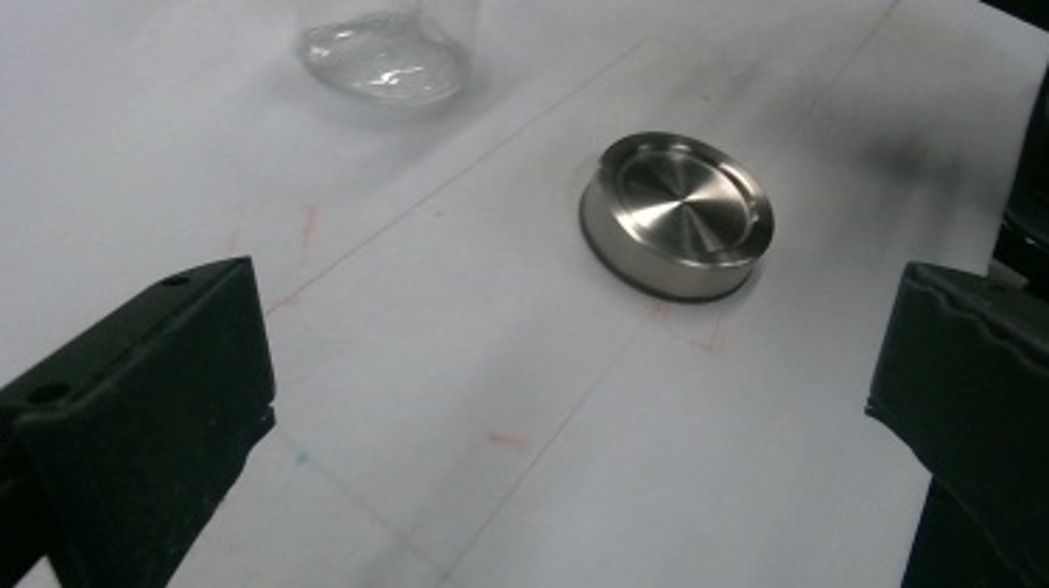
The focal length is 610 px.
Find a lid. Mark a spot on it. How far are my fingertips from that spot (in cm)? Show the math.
Where the fingertips would meet: at (561, 310), depth ≈ 10.8 cm
Lid: at (681, 214), depth ≈ 22.6 cm
Forward = object depth - fingertip depth = 22.6 - 10.8 = 11.8 cm
Right of the fingertips ≈ 5.0 cm
Down from the fingertips ≈ -4.1 cm
Total distance = √(forward² + right² + down²) = √(11.8² + 5.0² + (-4.1)²) = 13.5 cm
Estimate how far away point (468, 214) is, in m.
0.229
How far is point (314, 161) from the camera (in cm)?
22.7
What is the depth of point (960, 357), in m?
0.077
